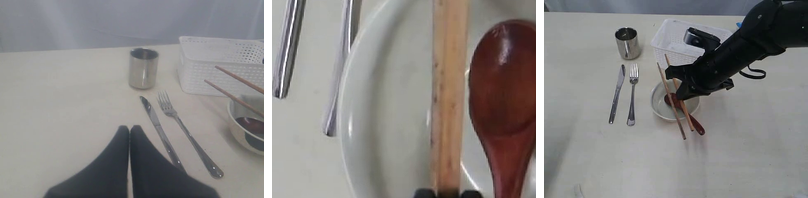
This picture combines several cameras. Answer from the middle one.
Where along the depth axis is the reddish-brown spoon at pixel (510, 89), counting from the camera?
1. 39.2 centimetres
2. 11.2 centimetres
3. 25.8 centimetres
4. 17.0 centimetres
4.
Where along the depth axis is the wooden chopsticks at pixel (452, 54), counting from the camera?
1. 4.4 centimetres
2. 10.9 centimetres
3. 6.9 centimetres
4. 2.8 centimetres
2.
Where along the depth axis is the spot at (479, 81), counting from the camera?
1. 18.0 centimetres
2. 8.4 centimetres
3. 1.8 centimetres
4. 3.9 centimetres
1.
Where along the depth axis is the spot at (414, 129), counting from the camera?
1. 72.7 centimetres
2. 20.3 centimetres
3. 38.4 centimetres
2.
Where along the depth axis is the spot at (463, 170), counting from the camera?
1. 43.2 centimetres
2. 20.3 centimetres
2.
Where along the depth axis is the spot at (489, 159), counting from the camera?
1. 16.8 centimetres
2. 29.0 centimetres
1.
